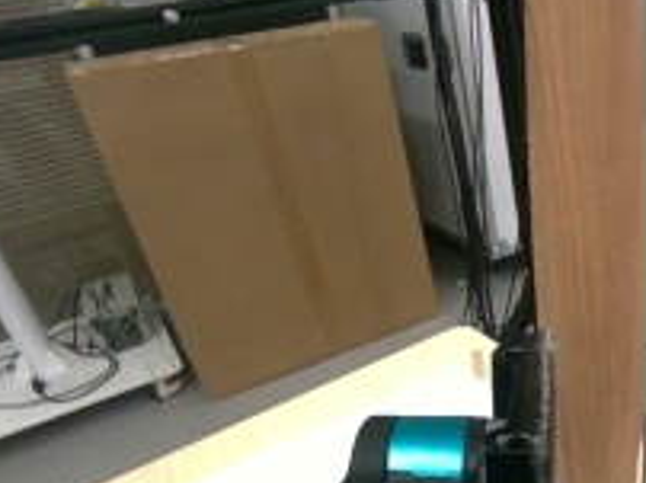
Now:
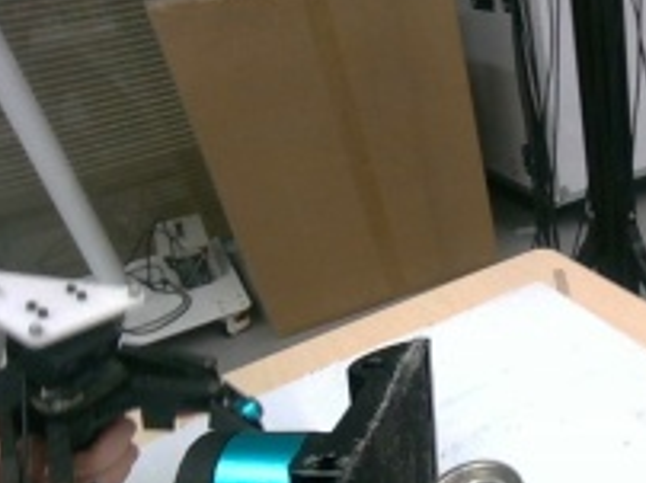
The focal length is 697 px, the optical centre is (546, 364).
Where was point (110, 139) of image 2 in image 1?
[33, 198]
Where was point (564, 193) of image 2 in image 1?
[503, 245]
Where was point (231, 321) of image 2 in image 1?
[162, 385]
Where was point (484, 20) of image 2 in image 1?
[417, 78]
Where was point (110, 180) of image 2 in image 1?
[33, 240]
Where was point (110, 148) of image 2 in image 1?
[33, 208]
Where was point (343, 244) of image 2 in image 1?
[278, 303]
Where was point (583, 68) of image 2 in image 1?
[511, 132]
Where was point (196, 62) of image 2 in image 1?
[120, 126]
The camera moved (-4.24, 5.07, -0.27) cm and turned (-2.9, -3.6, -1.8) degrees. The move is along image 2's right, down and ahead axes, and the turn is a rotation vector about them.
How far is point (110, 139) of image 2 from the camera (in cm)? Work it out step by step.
Match in image 1: (33, 198)
Lens distortion: too large to triangulate
Depth ≈ 227.4 cm
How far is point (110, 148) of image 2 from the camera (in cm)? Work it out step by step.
Match in image 1: (33, 208)
Lens distortion: small
Without the rotation = (33, 208) rotated by (2.9, 3.6, 1.8) degrees = (97, 163)
Shift in y = 163 - 148 = 15 px
Pixels from centre = 163 - 364 = -201 px
Depth = (focal length * move down - pixels from centre * move ahead) / shift = (697 * 5.07 - (-201) * (-0.27)) / 15 = (3533.79 - 54.27) / 15 = 3479.52 / 15 = 232.0 cm
